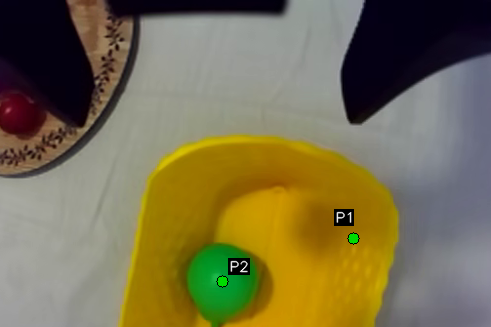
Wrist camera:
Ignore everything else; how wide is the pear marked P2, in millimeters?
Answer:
67
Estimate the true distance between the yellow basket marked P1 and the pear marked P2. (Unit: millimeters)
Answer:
122
